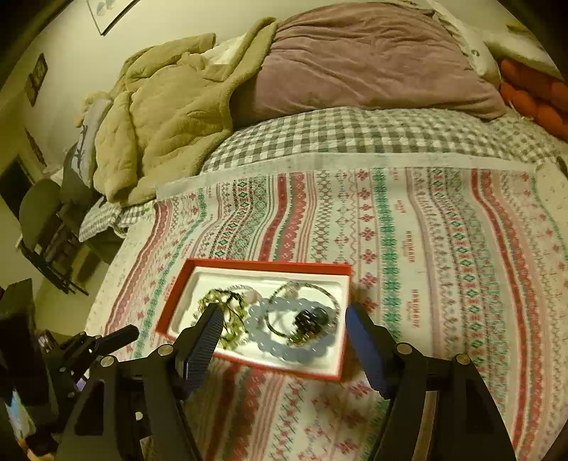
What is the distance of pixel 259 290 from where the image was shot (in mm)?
206

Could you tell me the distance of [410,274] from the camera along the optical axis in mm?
200

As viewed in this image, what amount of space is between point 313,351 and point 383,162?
0.27m

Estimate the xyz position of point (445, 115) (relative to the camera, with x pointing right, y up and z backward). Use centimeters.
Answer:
(35.9, 30.0, -31.9)

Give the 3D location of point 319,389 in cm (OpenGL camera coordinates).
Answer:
(3.1, -12.4, -16.3)

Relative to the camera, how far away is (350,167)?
29.3 cm

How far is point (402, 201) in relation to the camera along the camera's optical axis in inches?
10.52

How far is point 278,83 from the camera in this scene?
1.444ft

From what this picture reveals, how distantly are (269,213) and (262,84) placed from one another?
1.278 feet

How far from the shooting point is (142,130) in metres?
0.53

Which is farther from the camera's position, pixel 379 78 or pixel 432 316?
pixel 379 78

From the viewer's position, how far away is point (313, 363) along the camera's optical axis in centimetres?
15.0

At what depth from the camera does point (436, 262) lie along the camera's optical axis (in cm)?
19.4

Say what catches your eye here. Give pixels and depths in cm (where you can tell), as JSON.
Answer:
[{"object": "pale blue bead bracelet", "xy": [295, 349]}, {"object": "dark charm", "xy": [312, 319], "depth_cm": 16.0}, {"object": "checked bedsheet", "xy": [355, 131], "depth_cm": 32.6}, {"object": "chair", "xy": [39, 220]}, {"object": "green bead bracelet", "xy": [233, 332]}, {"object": "beige blanket", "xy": [160, 117], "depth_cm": 53.1}]

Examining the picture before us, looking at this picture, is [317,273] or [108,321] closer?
[317,273]

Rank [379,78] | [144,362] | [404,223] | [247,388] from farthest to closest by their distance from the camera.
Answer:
[379,78] → [404,223] → [247,388] → [144,362]

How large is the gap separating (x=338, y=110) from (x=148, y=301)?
0.52 meters

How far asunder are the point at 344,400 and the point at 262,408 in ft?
0.25
